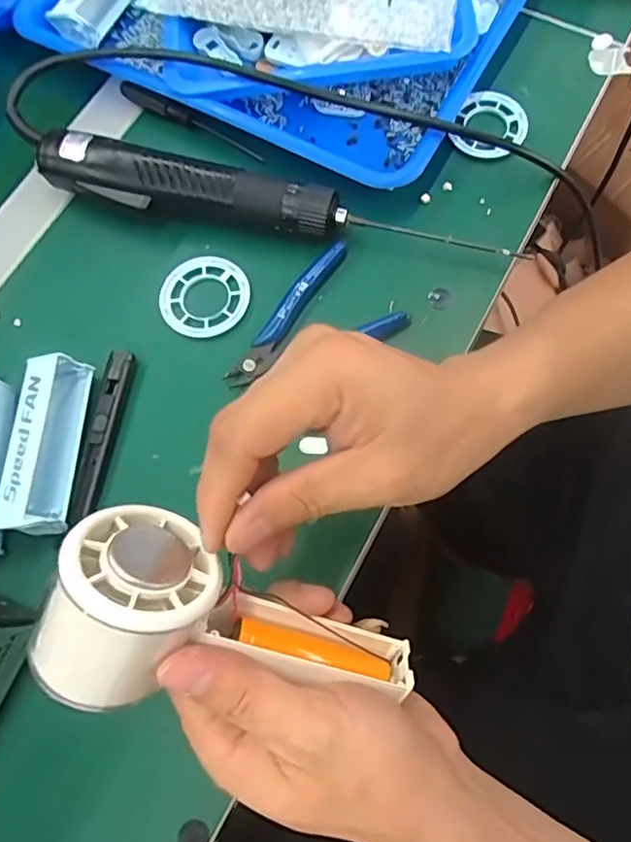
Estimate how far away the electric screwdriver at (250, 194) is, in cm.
38.6
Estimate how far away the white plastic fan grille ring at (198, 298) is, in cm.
38.8
